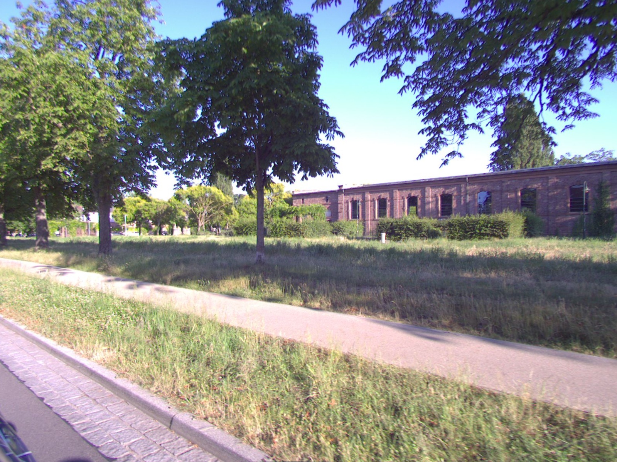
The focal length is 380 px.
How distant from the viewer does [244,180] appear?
12.4 metres

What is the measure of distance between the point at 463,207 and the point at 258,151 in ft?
123

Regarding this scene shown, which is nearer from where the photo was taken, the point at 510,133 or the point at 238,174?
the point at 510,133

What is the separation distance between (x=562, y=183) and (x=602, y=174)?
3142 mm

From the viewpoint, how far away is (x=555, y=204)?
1523 inches

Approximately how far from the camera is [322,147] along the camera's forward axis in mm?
9017

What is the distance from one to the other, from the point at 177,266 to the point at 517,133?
1074 centimetres

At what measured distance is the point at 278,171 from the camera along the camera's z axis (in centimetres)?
1135

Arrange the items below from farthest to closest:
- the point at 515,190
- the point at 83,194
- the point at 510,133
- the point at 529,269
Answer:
the point at 515,190 → the point at 83,194 → the point at 529,269 → the point at 510,133

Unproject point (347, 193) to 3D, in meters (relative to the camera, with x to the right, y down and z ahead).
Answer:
(5.51, -5.21, 54.36)

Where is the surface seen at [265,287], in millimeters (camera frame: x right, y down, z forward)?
(-963, 1229, 8580)

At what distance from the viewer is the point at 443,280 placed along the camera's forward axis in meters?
8.20

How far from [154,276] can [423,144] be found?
26.7 ft

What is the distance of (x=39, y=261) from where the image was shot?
17.9 m

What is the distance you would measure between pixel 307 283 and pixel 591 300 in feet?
16.5

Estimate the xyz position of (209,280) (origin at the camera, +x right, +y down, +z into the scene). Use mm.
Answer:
(-2444, 1194, 9403)

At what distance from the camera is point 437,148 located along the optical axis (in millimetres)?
8556

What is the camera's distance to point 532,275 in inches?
364

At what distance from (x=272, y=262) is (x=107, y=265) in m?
5.97

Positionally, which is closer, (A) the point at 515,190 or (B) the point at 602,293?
(B) the point at 602,293

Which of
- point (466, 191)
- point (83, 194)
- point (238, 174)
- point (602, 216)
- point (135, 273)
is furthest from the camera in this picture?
point (466, 191)

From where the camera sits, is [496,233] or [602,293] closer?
[602,293]

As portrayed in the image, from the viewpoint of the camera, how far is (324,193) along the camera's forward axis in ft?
187
